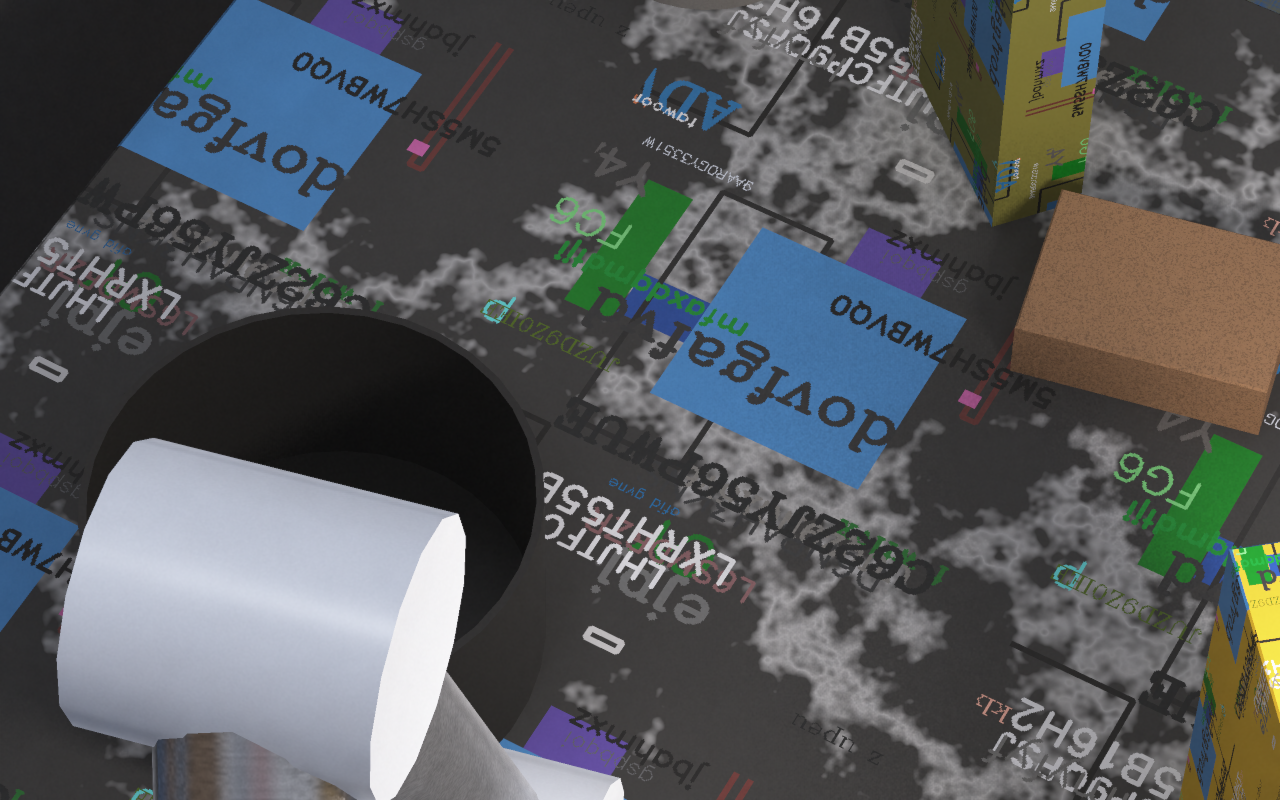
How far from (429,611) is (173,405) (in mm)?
601

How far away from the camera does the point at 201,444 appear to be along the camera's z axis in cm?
160.4

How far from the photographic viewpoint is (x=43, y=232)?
1.983 metres

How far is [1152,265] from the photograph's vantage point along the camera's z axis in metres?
1.649

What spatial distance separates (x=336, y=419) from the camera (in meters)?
1.620

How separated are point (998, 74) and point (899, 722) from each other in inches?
10.14

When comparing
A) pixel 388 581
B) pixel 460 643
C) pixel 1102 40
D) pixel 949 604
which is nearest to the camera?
pixel 388 581

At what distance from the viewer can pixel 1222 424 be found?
1.642 meters

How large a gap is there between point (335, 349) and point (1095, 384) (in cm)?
30.3

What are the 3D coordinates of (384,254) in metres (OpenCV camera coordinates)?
(-0.104, -0.059, 1.695)

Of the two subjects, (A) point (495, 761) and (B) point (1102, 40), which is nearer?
(A) point (495, 761)

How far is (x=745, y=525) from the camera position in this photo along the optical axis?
63.83 inches

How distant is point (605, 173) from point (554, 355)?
9.3 cm

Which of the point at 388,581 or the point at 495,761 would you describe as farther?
the point at 495,761

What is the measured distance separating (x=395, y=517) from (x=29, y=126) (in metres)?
0.986

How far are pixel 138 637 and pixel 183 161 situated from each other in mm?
777

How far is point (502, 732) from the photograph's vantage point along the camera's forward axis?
1565mm

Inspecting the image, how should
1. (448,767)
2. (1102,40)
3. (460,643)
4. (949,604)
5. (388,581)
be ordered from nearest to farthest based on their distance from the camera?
(388,581), (448,767), (460,643), (949,604), (1102,40)

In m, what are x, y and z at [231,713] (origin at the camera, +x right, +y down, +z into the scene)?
(-0.095, 0.073, 0.966)

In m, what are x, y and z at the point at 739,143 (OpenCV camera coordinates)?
(0.041, -0.106, 1.725)

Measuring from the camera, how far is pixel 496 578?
63.17 inches

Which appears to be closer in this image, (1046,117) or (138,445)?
(138,445)

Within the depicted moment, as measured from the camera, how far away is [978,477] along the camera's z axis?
1.632 m
